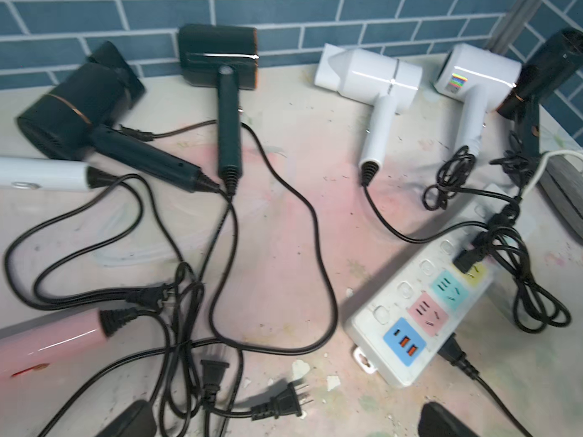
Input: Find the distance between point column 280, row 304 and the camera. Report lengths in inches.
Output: 12 in
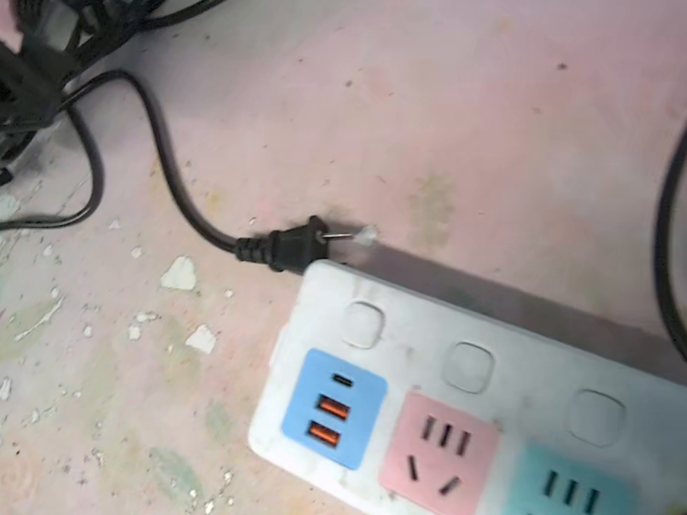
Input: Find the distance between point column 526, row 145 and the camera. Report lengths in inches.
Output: 9 in
